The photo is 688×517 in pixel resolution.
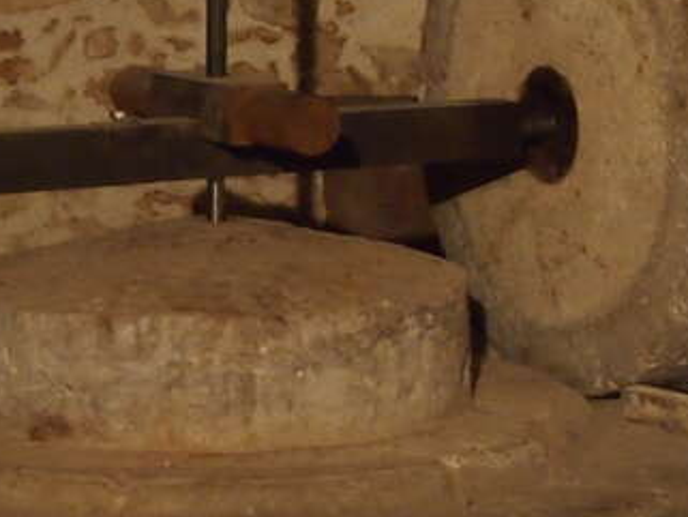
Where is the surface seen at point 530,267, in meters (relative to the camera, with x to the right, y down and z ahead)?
(0.38, 0.02, 4.69)

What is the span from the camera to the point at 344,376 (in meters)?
4.08

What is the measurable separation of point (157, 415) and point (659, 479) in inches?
34.6

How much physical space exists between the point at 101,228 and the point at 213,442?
164cm

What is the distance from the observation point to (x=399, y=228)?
5.43 m

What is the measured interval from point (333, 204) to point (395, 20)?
50 cm

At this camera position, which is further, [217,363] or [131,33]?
[131,33]

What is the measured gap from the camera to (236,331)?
4.02 metres

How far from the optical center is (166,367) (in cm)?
401

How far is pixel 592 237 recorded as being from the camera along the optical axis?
4.49 metres

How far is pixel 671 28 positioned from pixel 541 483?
861 mm

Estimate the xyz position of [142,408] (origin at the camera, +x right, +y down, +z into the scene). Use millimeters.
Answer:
(-351, 262, 4030)

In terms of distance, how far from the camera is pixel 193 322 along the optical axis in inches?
158

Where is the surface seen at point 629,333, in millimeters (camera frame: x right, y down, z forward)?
(536, 141, 4384)

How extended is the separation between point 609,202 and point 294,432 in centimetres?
81

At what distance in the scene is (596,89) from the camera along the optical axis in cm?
446

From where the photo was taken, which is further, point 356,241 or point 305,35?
point 305,35

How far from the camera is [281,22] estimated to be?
5.66 m

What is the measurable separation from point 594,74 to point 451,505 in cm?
101

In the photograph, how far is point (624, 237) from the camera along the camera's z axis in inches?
173

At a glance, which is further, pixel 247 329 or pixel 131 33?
pixel 131 33
